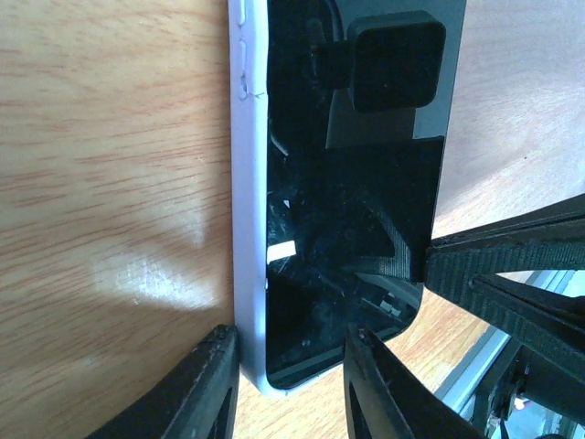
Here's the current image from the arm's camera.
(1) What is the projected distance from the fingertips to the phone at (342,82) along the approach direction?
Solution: Approx. 2.2cm.
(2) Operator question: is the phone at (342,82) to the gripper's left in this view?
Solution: No.
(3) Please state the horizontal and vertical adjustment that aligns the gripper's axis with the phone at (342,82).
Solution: 1.2cm right, then 6.3cm up.
